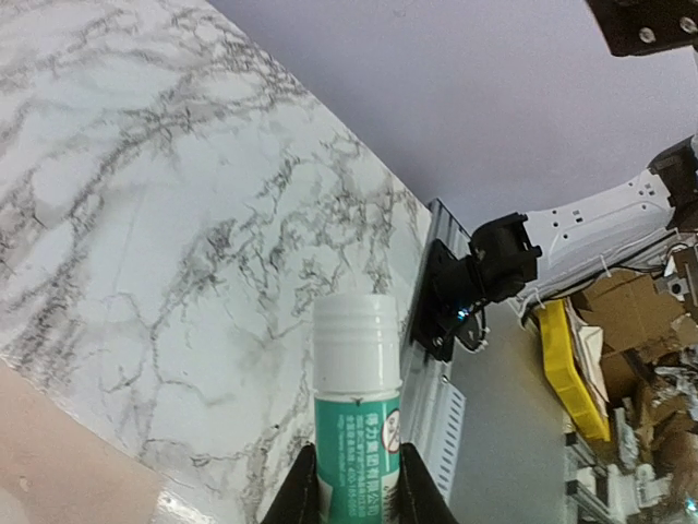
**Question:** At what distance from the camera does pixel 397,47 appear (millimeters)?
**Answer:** The camera is 500mm from pixel 397,47.

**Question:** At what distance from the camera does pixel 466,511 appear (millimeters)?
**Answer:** The camera is 345mm from pixel 466,511.

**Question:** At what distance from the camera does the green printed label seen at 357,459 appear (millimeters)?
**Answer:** The camera is 70mm from the green printed label seen at 357,459.

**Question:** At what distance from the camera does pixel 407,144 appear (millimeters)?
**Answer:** The camera is 600mm from pixel 407,144.

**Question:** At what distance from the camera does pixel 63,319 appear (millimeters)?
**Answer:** The camera is 182mm from pixel 63,319.

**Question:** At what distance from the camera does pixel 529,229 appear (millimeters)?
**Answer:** The camera is 388mm from pixel 529,229.

